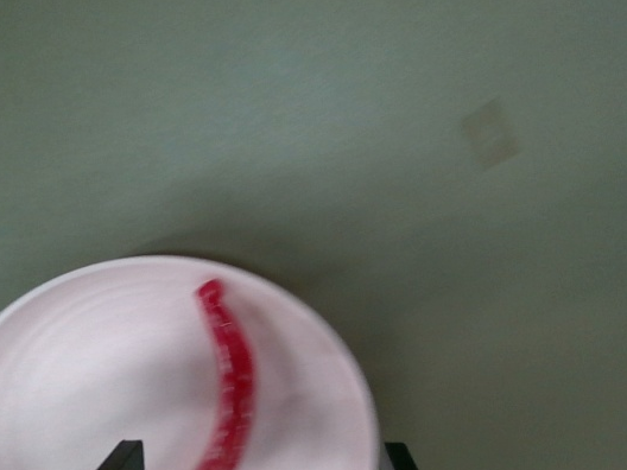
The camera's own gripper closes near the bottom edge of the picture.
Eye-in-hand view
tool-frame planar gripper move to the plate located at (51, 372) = left 105 mm, then up 15 mm
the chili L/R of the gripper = left
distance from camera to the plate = 219 mm
